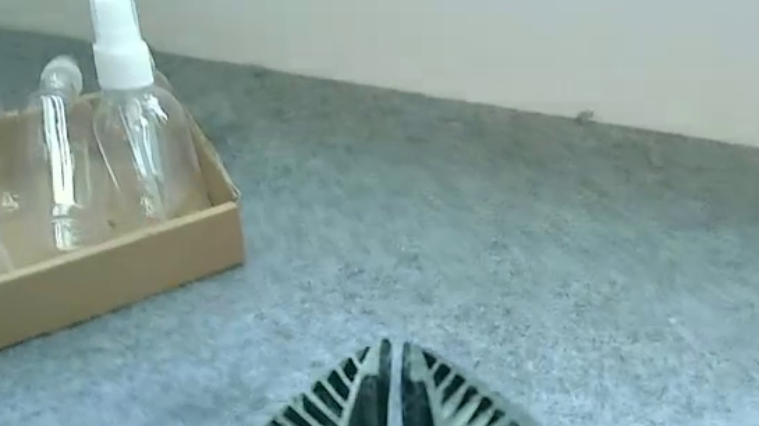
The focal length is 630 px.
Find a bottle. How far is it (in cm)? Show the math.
Position in the image: (141, 127)
Endpoints: (96, 110), (167, 92)
Size in the image = √((167 − 96)² + (110 − 92)²) = 73 px
True size ≈ 3.4 cm
Depth = focal length × true size / size in the image = 630 × 3.4 / 73 = 29.3 cm
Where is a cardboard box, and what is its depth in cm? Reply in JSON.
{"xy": [46, 297], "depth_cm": 29.2}
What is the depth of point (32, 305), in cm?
29.1
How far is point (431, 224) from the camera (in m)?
0.38
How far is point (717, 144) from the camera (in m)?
0.47
